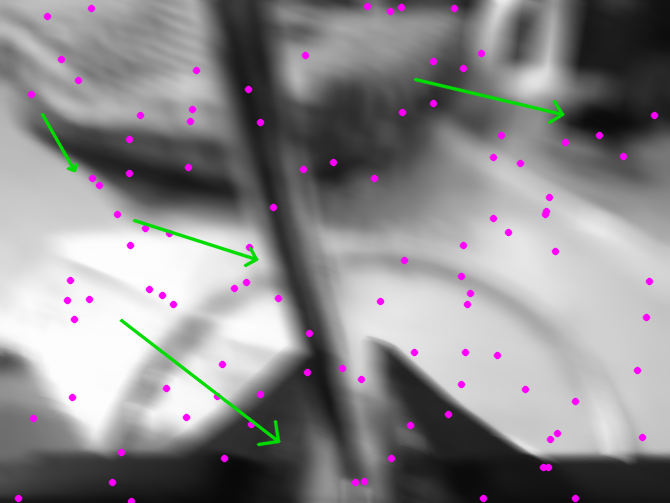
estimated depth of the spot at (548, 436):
5 in.
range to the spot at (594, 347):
6 in.
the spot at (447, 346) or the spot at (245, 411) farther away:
The spot at (447, 346).
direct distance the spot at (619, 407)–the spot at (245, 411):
4 in.
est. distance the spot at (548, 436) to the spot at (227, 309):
4 in.
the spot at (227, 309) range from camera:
7 in.
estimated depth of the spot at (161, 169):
9 in.
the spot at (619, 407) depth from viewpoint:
5 in.
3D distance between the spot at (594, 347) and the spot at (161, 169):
7 in.
